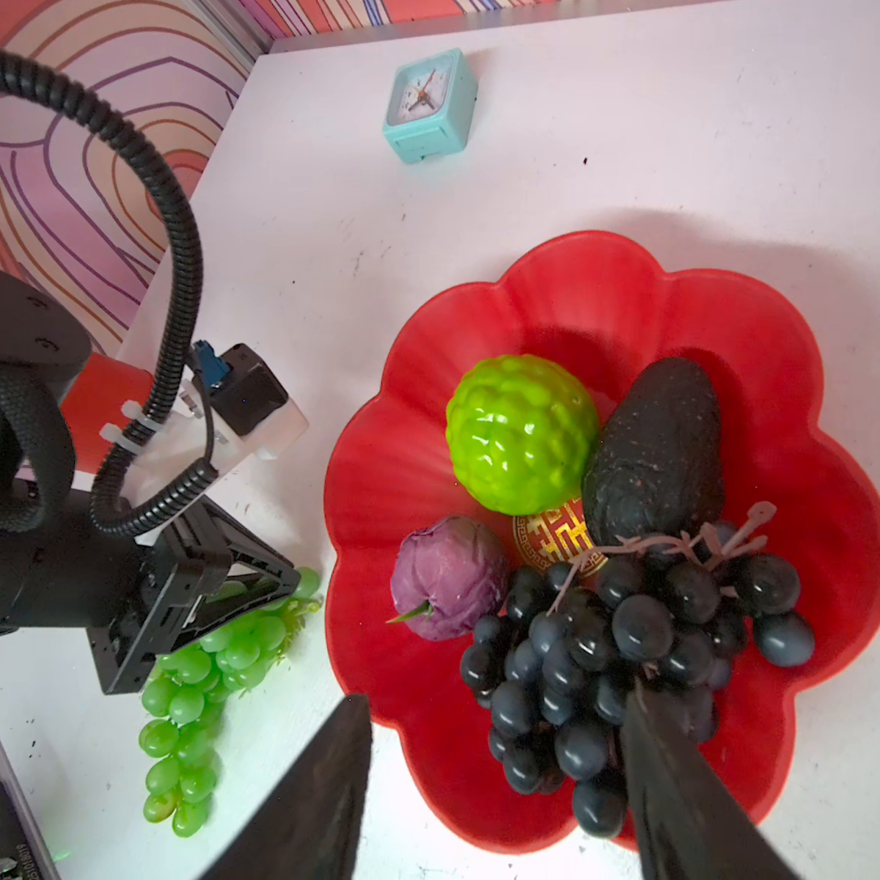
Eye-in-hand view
1. How far is the bumpy green ball at x=521, y=413 from me, looking through this camera?
Around 22.8 centimetres
2. by how far is the fruit bowl at x=585, y=306 above or below the gripper axis in the wrist cam image
Up 2.8 centimetres
3. Relative to the gripper, how far over to the left or right is the bumpy green ball at x=521, y=413?
Right 0.7 centimetres
4. Sighting down the gripper, is the blackish avocado at x=653, y=484 within 3.8 centimetres of that line? Yes or no?
No
5. Determine whether the fruit bowl at x=585, y=306 is positioned to the right of the gripper in the frame. Yes or no?
Yes
6. How much does the wrist need to advance for the fingertips to be even with the fruit bowl at x=585, y=306?
Around 20.7 centimetres
7. how far do I still have to push forward to be even with the blackish avocado at x=653, y=484
Around 11.1 centimetres
